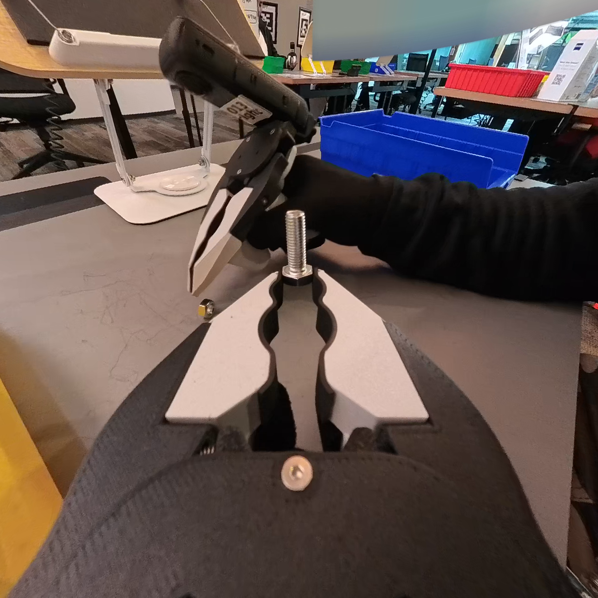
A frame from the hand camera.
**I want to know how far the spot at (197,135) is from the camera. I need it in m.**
About 3.083 m from the camera.

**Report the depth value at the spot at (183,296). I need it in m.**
Roughly 0.254 m from the viewpoint.

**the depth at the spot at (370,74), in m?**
I'd estimate 2.711 m.

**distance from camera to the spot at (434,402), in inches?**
The depth is 2.6 in.

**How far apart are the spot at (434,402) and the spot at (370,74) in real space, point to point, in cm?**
It's about 367.9 cm.

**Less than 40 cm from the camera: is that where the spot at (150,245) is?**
yes

